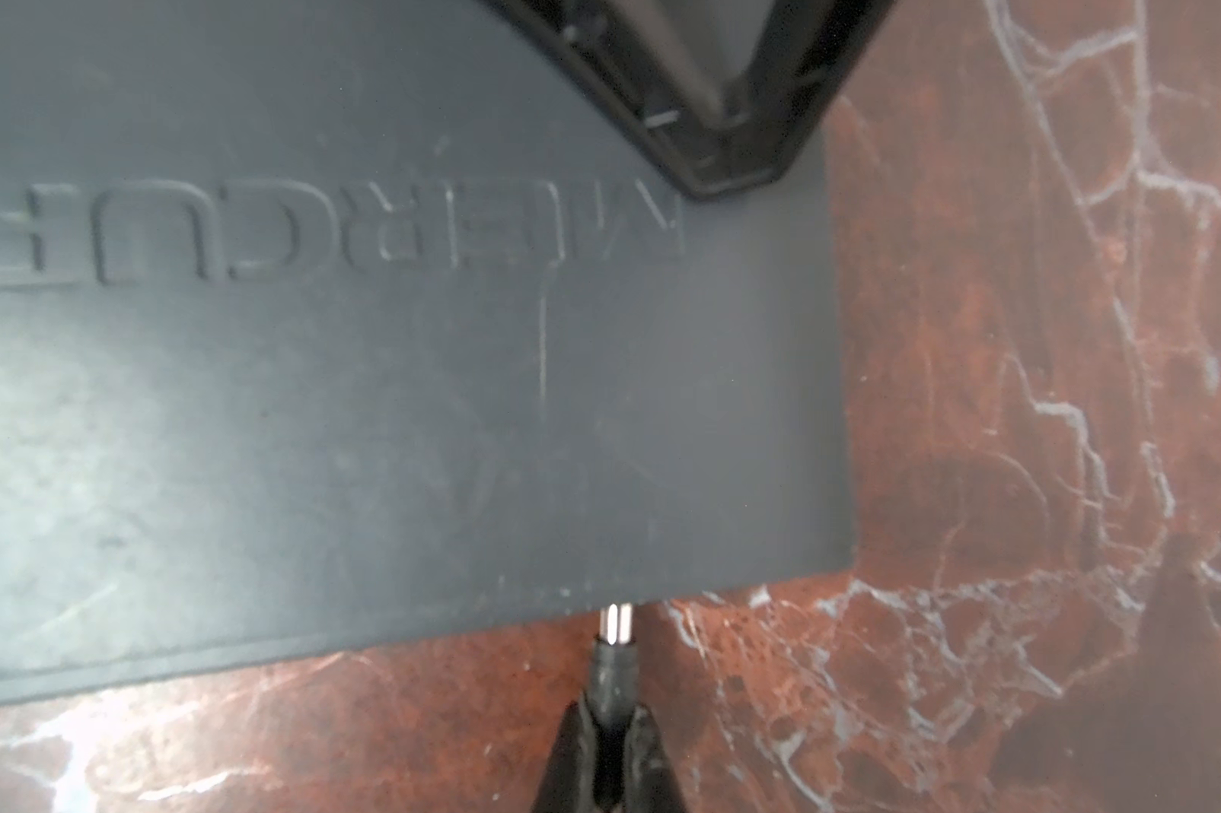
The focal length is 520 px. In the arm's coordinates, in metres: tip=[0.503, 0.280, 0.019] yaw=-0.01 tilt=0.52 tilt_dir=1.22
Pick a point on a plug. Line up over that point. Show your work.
Plug: pixel (616, 639)
Spot straight below the gripper: (590, 711)
Error right in the image: about 0.003 m
Error up in the image: about 0.017 m
Image right, in the arm's axes = (cos(yaw), sin(yaw)) = (cos(-0.01), sin(-0.01)) = (1.000, -0.010)
Image up, in the arm's axes = (-sin(yaw), cos(yaw)) = (0.010, 1.000)
Move = error right * image right + error up * image up = 0.003 * (1.000, -0.010) + 0.017 * (0.010, 1.000) = (0.003, 0.017) m
Target = tip + move = (0.503, 0.280) + (0.003, 0.017) = (0.506, 0.297) m
Length of the move = sqrt(0.003^2 + 0.017^2) = 0.017 m
Lined up to begin with (within 0.02 m)? 0.017 < 0.02, so yes
